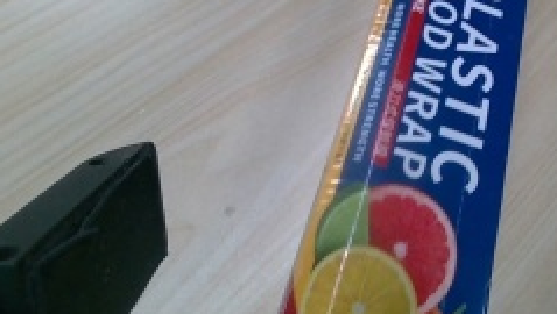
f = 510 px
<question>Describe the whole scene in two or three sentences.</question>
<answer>A blue printed carton with white lettering and pictures of cut citrus fruit lies on a light surface with a wood-grain pattern. A black part, likely a finger of the gripper, reaches in from the lower left.</answer>
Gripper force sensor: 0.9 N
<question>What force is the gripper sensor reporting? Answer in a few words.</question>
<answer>0.9 N</answer>
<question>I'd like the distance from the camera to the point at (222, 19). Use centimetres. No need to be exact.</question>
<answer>22 cm</answer>
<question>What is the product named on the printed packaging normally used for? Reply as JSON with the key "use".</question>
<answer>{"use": "covering or wrapping food to keep it fresh"}</answer>
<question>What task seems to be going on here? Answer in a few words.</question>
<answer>Possibly reaching for the food wrap box</answer>
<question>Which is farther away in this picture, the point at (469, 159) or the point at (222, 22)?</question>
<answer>The point at (222, 22)</answer>
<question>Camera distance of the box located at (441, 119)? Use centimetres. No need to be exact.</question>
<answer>15 cm</answer>
